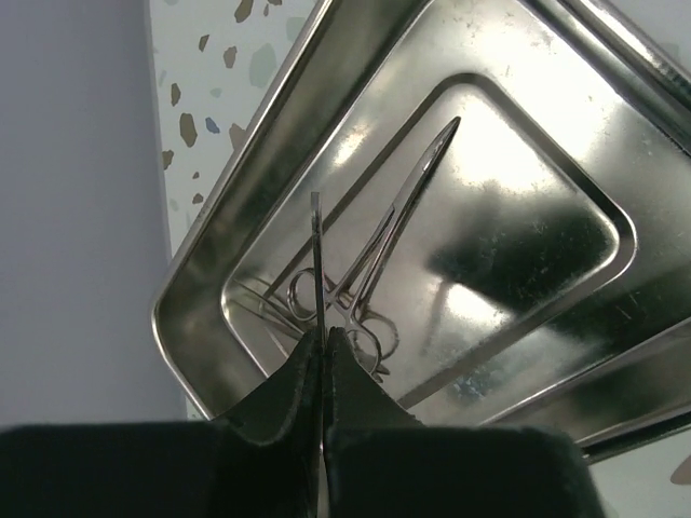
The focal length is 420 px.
1. Quick one: the spot at pixel [256, 30] or the spot at pixel [160, 373], which is farther out from the camera? Use a full sentence.
Out of the spot at pixel [160, 373] and the spot at pixel [256, 30], the one further from the camera is the spot at pixel [160, 373].
2. Taking depth into account, what's the distance between the spot at pixel [298, 249] and the spot at pixel [154, 365], in centimeters? Use a full sentence.
Taking depth into account, the spot at pixel [298, 249] and the spot at pixel [154, 365] are 19.6 cm apart.
3. Which is at less depth: the spot at pixel [141, 81] or the spot at pixel [460, 140]? Use a full sentence.
Of the spot at pixel [141, 81] and the spot at pixel [460, 140], the lower depth value goes to the spot at pixel [460, 140].
4. Say which is more distant from the camera: the spot at pixel [154, 365] or the spot at pixel [298, 249]. Use a full sentence.
Between the spot at pixel [154, 365] and the spot at pixel [298, 249], the greater distance from the camera belongs to the spot at pixel [154, 365].
